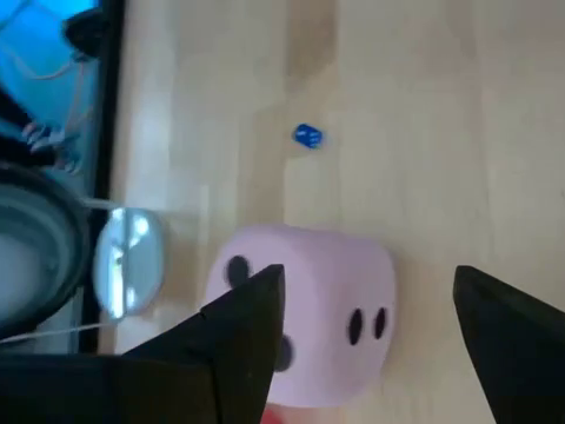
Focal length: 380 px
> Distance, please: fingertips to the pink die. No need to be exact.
70mm
